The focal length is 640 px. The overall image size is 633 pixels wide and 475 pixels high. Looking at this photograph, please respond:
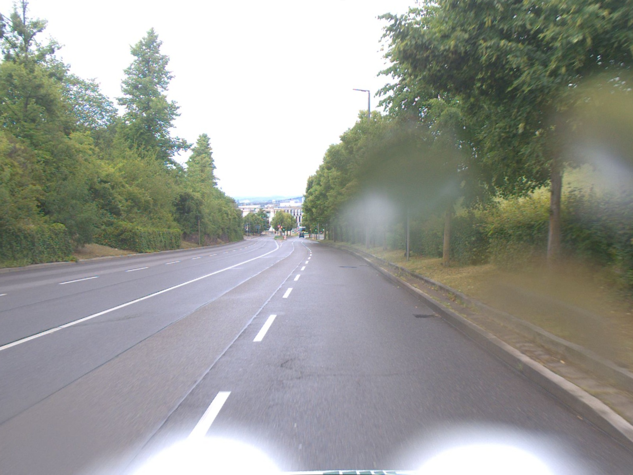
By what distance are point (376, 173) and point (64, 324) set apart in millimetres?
20468

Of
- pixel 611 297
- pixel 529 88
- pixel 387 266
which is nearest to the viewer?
pixel 529 88

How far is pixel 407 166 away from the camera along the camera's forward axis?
21674 millimetres

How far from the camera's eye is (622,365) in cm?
601

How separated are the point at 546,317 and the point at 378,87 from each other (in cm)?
1341

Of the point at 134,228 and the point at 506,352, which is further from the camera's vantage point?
the point at 134,228

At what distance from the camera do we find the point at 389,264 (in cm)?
2777

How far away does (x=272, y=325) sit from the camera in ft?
34.6

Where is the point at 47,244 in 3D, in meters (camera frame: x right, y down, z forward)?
(-10.92, 0.27, 26.39)

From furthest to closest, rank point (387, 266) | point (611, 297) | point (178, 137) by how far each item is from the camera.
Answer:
point (178, 137)
point (387, 266)
point (611, 297)

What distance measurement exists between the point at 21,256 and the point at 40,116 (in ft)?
43.3

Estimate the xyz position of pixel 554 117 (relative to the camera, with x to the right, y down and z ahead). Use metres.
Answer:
(3.48, -1.67, 9.19)

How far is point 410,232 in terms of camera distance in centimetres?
3259

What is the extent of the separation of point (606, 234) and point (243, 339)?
21.3 ft

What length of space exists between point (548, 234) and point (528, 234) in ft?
2.20

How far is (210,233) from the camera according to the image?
68737 millimetres

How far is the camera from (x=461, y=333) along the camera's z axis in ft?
32.8

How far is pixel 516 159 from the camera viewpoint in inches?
489

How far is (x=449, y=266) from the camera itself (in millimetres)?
20084

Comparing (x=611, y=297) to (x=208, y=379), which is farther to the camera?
(x=611, y=297)

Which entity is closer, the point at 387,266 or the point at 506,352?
the point at 506,352

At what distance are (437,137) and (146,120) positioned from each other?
4067cm

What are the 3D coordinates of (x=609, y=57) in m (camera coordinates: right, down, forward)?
(3.95, -2.32, 8.46)
